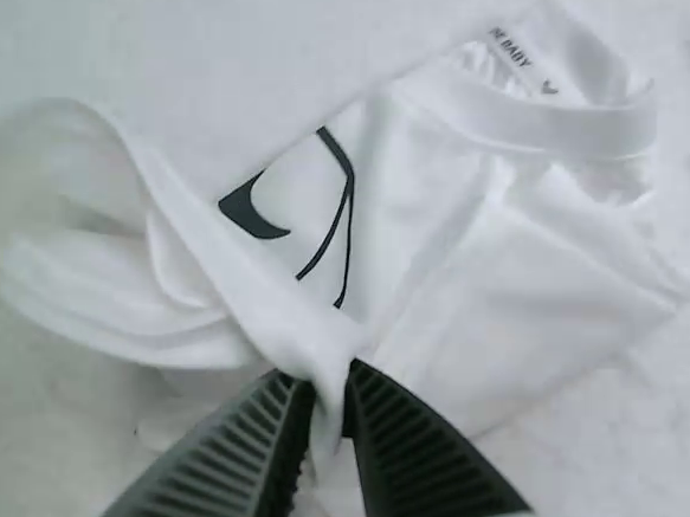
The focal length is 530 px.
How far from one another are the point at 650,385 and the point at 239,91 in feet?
0.68

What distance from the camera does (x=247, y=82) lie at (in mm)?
223

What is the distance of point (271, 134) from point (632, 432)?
0.19 m

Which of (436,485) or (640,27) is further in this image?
(640,27)

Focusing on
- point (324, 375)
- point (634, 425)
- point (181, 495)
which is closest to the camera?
point (181, 495)

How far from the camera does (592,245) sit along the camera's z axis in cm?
18.8

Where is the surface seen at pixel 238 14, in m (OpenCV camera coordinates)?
(-0.043, -0.099, 0.222)

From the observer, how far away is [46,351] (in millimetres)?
238

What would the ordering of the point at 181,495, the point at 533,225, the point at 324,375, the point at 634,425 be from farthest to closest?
the point at 634,425 > the point at 533,225 > the point at 324,375 > the point at 181,495

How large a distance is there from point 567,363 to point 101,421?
0.20 metres

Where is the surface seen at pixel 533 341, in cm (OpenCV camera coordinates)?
(6.7, 2.9, 18.9)

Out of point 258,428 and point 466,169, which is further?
point 466,169

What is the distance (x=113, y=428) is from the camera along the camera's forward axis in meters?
0.24

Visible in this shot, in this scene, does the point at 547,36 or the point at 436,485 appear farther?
the point at 547,36

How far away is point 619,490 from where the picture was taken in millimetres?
219

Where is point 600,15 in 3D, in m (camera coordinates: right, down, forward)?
(0.100, -0.095, 0.209)

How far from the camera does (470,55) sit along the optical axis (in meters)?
0.21

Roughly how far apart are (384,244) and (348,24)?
3.71 inches

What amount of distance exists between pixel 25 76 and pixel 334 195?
14.7 cm

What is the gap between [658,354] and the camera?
0.706 ft

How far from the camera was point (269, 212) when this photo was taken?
203mm

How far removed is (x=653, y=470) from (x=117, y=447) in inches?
8.97

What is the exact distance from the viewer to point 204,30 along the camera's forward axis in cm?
22.4
